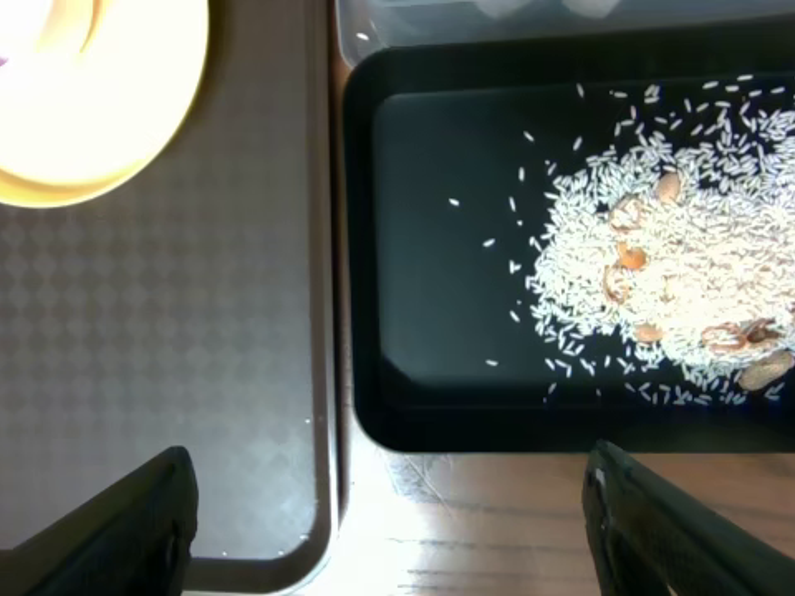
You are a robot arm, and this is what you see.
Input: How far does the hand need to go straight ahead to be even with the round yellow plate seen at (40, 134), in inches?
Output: About 9.1 in.
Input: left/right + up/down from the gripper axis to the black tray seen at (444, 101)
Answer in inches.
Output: The in-plane displacement from the gripper axis to the black tray seen at (444, 101) amounts to 1.3 in right and 1.9 in up.
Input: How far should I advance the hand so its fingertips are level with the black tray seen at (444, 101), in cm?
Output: Approximately 22.1 cm.
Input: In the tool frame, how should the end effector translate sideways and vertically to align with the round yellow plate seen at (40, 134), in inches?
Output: It's 7.4 in left and 1.2 in up in the gripper's frame.
